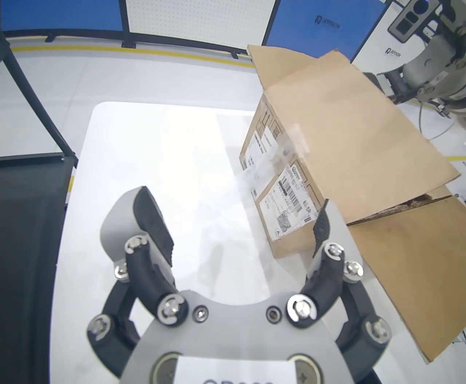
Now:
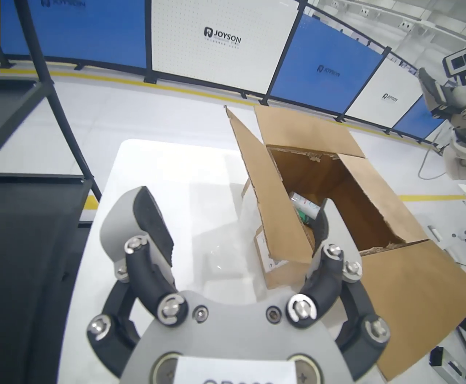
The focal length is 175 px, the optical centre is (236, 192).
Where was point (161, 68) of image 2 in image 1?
[139, 29]
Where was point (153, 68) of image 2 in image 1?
[131, 30]
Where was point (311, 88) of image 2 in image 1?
[309, 42]
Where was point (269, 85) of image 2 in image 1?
[262, 40]
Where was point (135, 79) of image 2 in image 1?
[113, 45]
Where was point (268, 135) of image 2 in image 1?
[269, 78]
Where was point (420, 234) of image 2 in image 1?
[444, 190]
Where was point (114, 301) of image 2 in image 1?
on the gripper
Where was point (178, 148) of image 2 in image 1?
[162, 110]
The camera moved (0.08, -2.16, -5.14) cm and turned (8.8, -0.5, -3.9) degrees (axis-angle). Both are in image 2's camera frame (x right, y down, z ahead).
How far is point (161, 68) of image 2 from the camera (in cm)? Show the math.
Match in image 1: (139, 29)
Lens distortion: too large to triangulate
Depth: about 206.3 cm
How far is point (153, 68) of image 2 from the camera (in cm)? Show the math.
Match in image 1: (131, 30)
Lens distortion: too large to triangulate
Depth: about 205.0 cm
